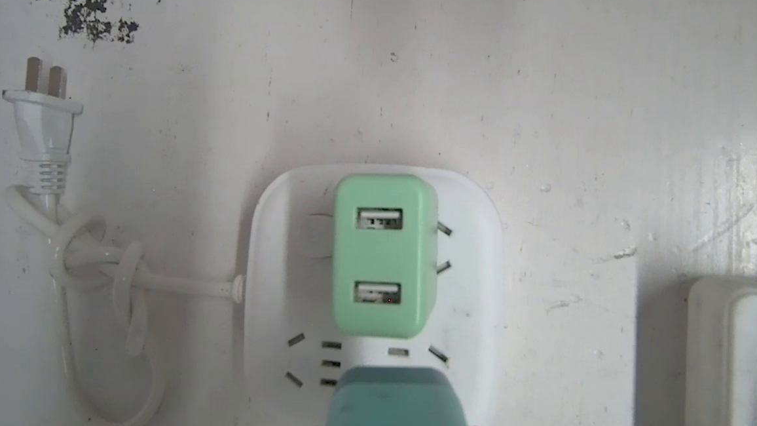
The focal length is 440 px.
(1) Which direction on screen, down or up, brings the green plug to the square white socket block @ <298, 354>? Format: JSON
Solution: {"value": "down"}
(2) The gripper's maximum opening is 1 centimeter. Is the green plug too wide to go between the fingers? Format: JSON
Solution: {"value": true}
